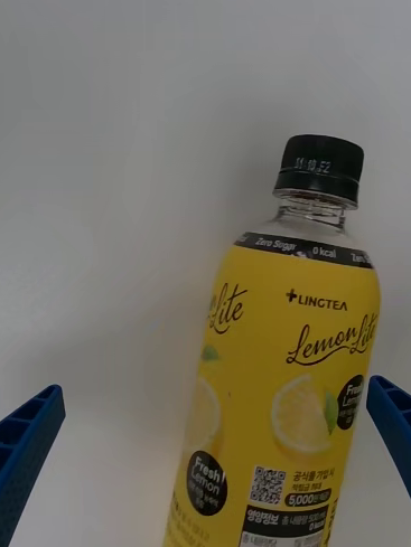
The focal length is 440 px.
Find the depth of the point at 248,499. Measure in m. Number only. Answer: 0.145
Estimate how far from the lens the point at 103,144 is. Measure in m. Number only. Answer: 0.177
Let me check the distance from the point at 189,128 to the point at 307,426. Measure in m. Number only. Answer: 0.126
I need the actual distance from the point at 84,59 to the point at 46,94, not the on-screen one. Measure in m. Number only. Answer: 0.020
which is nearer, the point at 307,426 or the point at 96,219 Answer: point at 307,426
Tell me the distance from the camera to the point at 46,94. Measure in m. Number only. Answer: 0.169
